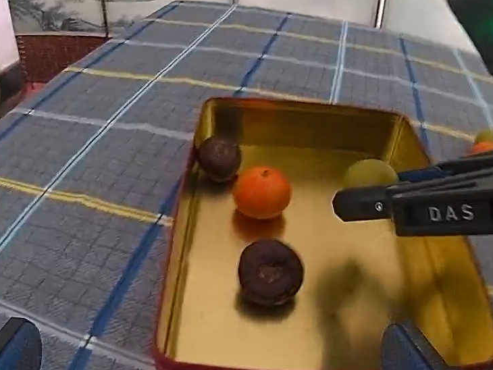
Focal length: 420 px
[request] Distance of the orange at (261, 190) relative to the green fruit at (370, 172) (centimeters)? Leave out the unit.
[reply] 7.5
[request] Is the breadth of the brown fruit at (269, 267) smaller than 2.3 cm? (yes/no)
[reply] No
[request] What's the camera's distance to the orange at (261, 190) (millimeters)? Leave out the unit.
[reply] 283
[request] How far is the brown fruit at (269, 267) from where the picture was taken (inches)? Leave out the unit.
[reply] 9.4
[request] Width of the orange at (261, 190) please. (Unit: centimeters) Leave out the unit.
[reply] 4.2
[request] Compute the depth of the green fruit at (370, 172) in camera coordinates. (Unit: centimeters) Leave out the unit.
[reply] 25.2
